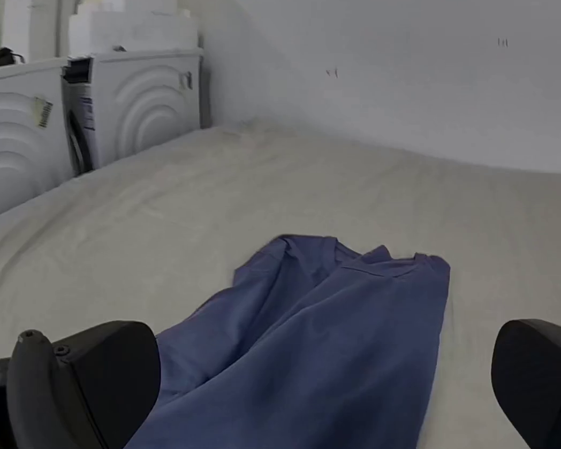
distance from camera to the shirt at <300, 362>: 28.9 centimetres
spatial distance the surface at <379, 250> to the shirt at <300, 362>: 22.2 centimetres
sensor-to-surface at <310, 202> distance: 62.8 centimetres
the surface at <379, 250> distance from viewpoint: 44.1 centimetres
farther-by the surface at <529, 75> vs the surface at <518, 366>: 65.8 centimetres
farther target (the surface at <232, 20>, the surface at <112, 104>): the surface at <232, 20>
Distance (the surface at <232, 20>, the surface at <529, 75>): 127.2 centimetres
